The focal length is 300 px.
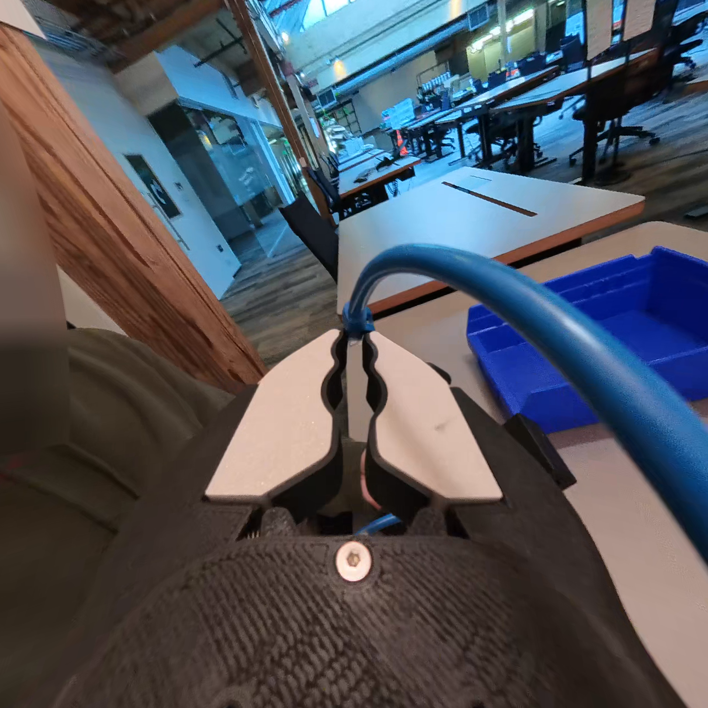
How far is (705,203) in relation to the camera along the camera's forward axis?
1835 millimetres

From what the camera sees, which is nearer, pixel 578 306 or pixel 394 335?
pixel 578 306

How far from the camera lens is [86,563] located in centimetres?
26.1

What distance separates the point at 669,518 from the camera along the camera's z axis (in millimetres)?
289

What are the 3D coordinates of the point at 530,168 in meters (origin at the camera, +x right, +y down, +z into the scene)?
(2.066, -2.179, 3.486)

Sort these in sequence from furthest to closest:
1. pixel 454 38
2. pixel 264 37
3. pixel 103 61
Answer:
pixel 454 38
pixel 264 37
pixel 103 61

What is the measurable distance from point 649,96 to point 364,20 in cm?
453.4

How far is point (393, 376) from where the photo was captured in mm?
99

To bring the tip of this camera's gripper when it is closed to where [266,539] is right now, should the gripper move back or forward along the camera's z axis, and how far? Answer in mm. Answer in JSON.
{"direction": "back", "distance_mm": 91}

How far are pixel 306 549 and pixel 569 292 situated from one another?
0.575m

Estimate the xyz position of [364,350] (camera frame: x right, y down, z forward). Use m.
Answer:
(0.004, -0.001, 0.122)

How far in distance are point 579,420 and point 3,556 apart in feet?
1.894

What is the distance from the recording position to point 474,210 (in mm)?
1039

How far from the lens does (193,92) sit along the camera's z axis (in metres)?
4.382

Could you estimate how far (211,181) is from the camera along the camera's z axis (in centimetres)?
486.9

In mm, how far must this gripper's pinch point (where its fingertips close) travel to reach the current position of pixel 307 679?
117

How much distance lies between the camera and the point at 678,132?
2.787 metres

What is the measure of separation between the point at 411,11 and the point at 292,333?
19.367ft

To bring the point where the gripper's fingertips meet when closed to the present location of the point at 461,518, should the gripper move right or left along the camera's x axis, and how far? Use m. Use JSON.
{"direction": "right", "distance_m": 0.022}

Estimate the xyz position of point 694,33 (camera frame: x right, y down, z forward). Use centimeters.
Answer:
(359.7, -338.3, 313.4)

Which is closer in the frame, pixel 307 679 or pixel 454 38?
pixel 307 679

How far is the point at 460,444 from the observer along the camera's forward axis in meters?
0.076

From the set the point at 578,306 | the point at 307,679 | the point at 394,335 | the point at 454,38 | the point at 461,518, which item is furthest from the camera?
the point at 454,38

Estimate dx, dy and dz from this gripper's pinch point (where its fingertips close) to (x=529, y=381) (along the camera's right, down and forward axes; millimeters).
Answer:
(276, 52, 323)

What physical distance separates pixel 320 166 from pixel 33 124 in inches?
202.49

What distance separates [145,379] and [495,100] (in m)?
4.486

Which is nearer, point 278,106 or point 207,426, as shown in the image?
point 207,426
